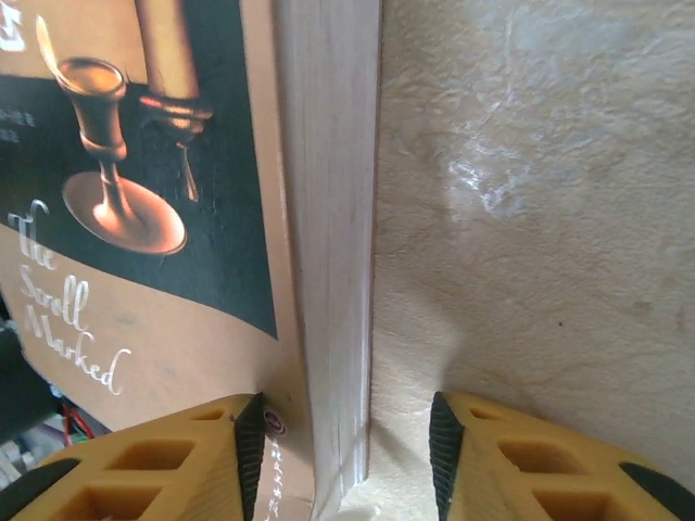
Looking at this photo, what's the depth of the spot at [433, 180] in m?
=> 0.077 m
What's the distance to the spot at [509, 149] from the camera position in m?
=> 0.067 m
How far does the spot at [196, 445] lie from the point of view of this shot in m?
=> 0.070 m
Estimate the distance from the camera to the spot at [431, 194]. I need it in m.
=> 0.078 m
